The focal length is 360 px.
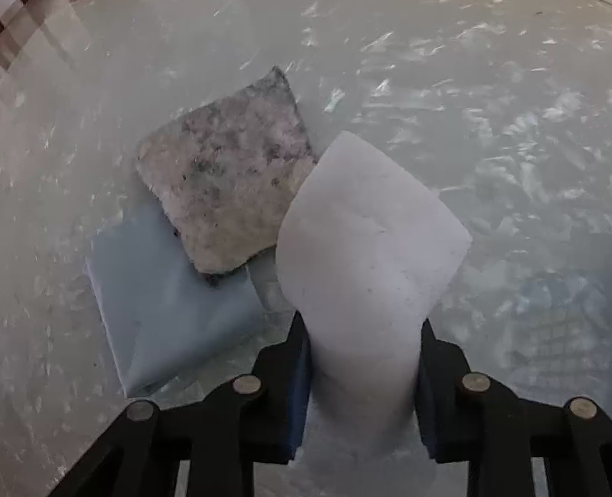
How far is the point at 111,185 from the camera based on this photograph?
19.1 centimetres

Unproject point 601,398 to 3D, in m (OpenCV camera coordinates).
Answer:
(0.128, 0.072, 0.111)

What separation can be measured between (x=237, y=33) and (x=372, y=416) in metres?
0.24

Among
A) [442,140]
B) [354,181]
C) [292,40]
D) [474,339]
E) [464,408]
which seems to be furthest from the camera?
[292,40]

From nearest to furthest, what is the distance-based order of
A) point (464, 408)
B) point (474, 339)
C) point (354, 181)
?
point (464, 408), point (354, 181), point (474, 339)

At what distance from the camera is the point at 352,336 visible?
3.99 inches

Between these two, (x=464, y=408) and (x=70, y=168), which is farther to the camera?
(x=70, y=168)

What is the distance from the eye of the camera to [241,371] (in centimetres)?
14.6

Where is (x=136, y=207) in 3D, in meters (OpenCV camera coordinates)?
(-0.094, -0.021, 0.182)

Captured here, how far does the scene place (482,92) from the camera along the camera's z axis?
0.556 feet

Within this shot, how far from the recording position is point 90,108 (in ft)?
0.72

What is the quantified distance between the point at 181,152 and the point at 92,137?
0.09 metres

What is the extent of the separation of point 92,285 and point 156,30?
20.6cm

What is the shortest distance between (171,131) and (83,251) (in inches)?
3.38

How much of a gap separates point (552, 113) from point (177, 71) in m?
0.24

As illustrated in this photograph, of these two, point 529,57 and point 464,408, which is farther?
point 529,57

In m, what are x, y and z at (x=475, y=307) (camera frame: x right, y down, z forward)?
(0.070, 0.026, 0.137)

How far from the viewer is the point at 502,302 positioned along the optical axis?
135 mm

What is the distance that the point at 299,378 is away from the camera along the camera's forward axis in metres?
0.09

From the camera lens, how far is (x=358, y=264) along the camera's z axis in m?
0.11

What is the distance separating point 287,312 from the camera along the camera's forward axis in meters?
0.15

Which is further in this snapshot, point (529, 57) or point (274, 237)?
point (529, 57)

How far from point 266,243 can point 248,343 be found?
0.04 m
